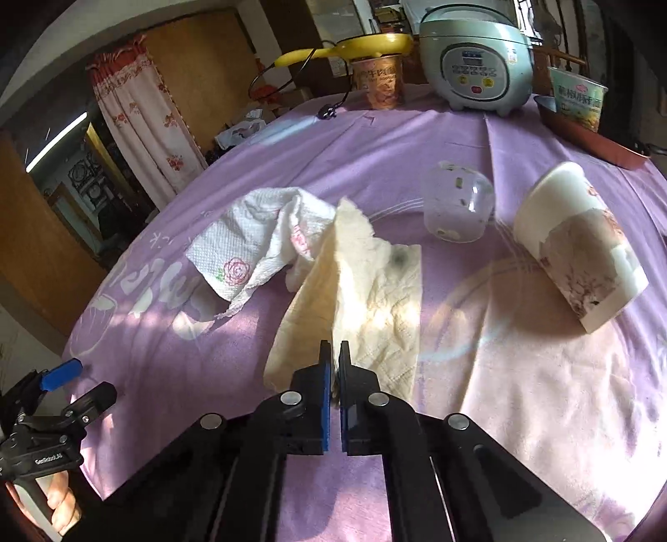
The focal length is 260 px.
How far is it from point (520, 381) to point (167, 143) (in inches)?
78.90

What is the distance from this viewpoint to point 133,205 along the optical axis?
254.7 centimetres

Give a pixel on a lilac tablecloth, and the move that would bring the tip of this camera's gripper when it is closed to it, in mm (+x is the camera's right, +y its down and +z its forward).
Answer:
[521,396], offset (93, 20, -34)

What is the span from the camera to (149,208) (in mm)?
2585

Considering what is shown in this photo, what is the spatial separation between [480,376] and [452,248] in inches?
3.59

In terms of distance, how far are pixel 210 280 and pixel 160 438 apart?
0.13 m

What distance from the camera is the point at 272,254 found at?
13.4 cm

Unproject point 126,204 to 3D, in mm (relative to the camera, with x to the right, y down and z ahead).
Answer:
(-2862, -1081, 2526)

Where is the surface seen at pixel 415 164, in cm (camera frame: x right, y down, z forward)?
(8.7, -12.8, 24.6)

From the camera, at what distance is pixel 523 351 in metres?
0.11

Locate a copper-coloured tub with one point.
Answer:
(378,84)

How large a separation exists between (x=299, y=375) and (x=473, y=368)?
0.290 ft

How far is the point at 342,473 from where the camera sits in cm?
10.0

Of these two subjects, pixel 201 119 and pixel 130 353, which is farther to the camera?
pixel 201 119

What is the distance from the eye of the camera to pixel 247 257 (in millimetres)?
146

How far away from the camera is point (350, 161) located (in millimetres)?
281

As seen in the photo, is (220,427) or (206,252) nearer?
(220,427)

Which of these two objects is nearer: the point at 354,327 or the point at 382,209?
the point at 354,327

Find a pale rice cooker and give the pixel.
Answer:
[475,63]

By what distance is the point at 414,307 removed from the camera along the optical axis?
14.4cm
